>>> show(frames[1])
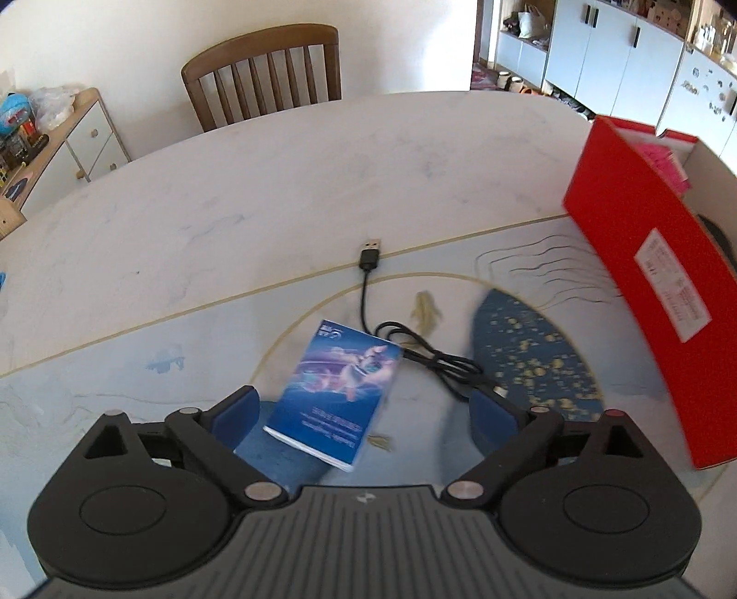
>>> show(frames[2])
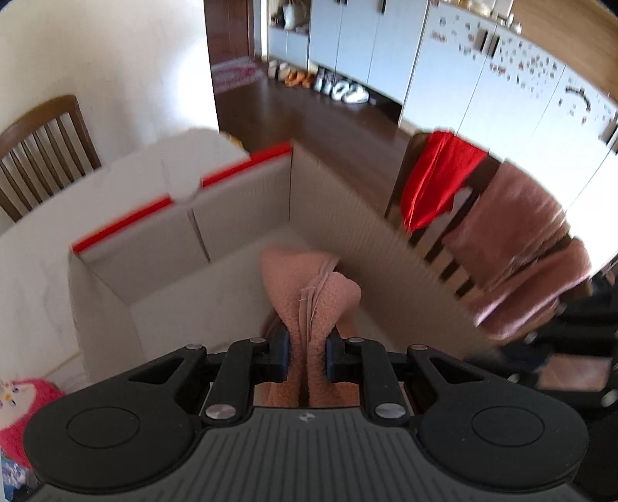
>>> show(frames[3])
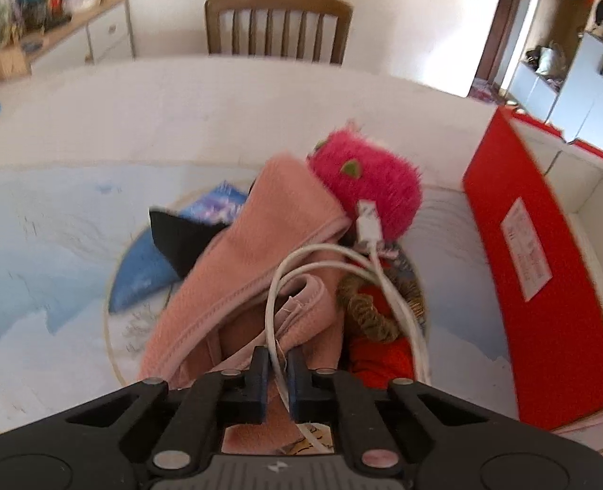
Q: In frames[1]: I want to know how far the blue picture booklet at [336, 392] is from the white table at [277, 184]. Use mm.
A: That's roughly 233 millimeters.
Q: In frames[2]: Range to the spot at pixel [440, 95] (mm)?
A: Somewhere near 1414 millimeters.
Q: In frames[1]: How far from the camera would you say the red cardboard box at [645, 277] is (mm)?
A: Roughly 202 millimeters.
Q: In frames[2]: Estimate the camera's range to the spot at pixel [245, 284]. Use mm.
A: Roughly 277 millimeters from the viewpoint.
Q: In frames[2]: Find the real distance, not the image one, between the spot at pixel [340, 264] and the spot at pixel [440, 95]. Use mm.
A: About 1701 millimeters apart.
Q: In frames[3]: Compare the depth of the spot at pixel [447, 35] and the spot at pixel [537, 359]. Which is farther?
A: The spot at pixel [447, 35] sits farther back.
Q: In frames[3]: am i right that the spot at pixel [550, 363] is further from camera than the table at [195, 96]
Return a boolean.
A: false
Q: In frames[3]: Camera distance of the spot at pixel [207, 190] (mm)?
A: The camera is 323 millimeters from the spot at pixel [207, 190].
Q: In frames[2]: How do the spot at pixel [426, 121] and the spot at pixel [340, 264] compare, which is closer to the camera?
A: The spot at pixel [340, 264].
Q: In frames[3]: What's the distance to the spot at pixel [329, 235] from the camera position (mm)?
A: It's 221 millimeters away.
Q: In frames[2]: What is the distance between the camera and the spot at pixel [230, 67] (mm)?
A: Around 2307 millimeters.
